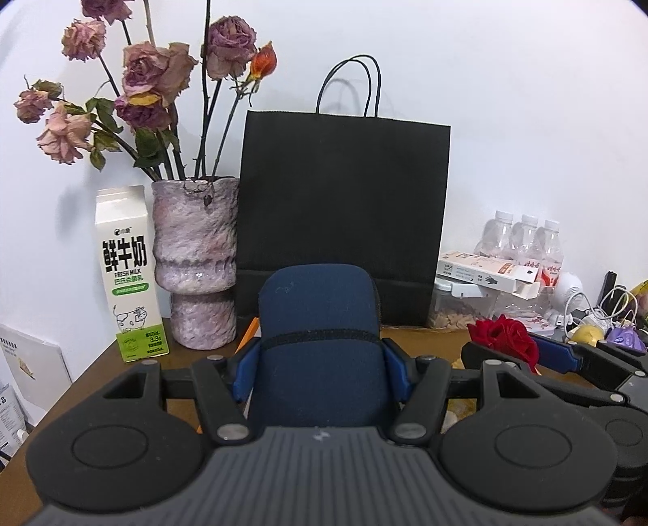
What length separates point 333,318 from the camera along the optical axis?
140 mm

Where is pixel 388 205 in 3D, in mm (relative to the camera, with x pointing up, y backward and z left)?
(76, -347, -79)

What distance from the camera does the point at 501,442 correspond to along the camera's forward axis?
0.048 m

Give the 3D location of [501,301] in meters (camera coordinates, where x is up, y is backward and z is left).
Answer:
(-0.055, -0.446, -0.304)

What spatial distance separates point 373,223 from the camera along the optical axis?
35.4 cm

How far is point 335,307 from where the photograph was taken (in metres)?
0.147

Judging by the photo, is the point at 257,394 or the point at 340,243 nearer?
the point at 257,394

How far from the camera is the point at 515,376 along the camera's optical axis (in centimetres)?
8.0

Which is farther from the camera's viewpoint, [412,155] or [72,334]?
[72,334]

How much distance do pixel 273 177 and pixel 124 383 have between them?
0.305 metres

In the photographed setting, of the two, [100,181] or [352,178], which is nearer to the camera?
[352,178]

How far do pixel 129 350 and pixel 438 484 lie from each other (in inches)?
16.66

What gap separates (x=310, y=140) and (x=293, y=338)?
27.1 centimetres

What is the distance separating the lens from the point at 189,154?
43.2 centimetres

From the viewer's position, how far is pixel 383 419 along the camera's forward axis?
0.107 metres

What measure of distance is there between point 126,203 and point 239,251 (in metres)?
0.164

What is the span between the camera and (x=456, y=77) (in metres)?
0.392
